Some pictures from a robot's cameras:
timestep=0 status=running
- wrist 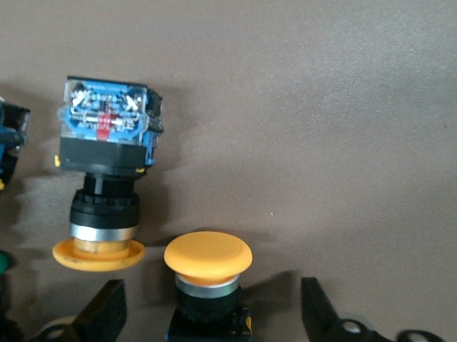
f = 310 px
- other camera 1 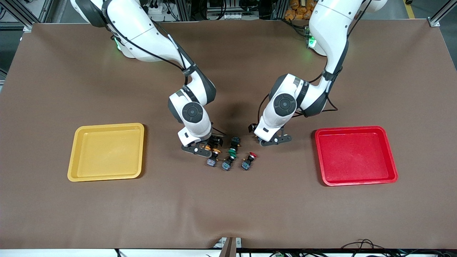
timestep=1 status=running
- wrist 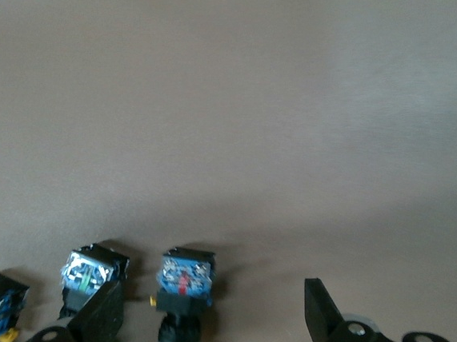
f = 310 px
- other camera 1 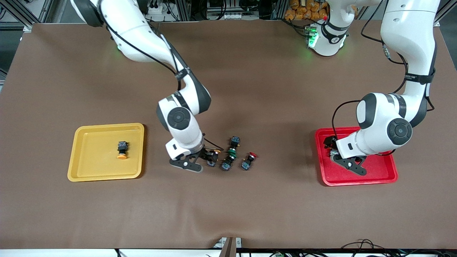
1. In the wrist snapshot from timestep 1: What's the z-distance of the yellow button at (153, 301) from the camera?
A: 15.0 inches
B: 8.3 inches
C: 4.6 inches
B
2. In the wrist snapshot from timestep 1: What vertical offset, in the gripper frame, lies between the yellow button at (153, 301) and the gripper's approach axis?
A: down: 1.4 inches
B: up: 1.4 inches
A
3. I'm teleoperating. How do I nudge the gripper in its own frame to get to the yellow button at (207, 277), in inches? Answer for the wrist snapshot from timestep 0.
left: 0.0 inches; up: 0.8 inches; back: 1.3 inches
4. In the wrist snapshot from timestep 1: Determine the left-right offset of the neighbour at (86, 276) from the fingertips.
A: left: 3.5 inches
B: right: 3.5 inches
A
